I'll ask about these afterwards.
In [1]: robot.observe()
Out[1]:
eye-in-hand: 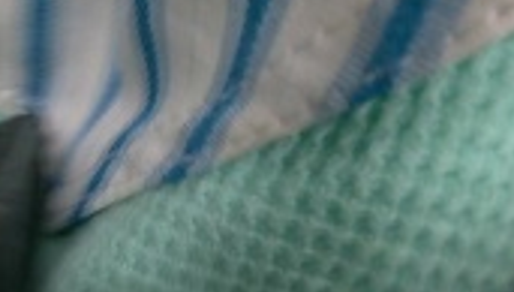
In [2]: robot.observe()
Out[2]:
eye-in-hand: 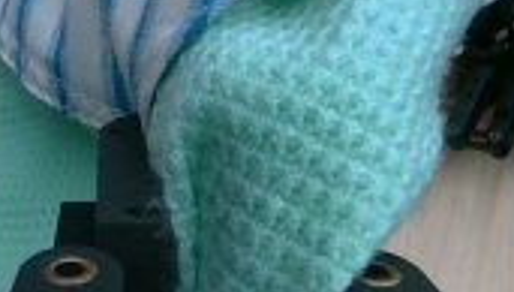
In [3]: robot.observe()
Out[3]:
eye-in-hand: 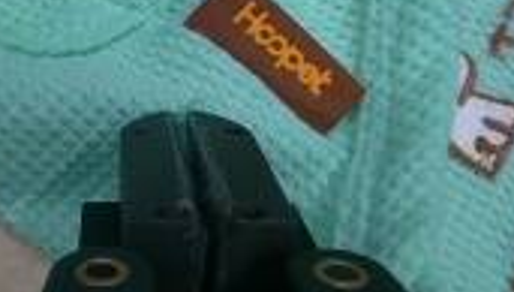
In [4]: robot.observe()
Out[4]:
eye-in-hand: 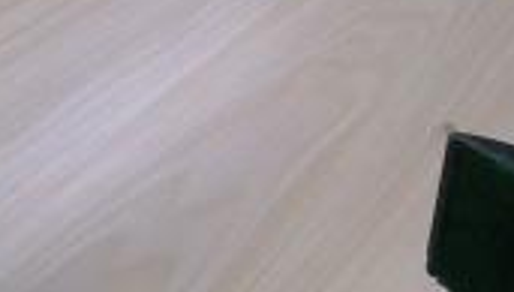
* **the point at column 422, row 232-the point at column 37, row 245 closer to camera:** The point at column 37, row 245
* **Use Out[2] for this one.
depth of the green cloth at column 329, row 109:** 7.3 centimetres
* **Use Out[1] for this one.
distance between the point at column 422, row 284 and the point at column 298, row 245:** 1.3 centimetres
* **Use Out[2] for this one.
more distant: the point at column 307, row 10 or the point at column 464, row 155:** The point at column 464, row 155
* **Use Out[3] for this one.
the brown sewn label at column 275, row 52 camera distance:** 10.3 centimetres
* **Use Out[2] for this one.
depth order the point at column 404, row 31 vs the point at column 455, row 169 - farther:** The point at column 455, row 169
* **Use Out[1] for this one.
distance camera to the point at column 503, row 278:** 7.3 centimetres
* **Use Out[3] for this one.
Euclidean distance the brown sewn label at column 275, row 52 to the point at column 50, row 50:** 3.5 centimetres
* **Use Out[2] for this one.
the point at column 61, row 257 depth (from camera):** 7.4 centimetres
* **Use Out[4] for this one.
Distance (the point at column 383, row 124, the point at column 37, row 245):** 15.9 centimetres
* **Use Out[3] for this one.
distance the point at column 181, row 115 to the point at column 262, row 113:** 1.3 centimetres
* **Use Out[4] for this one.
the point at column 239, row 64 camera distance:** 30.0 centimetres
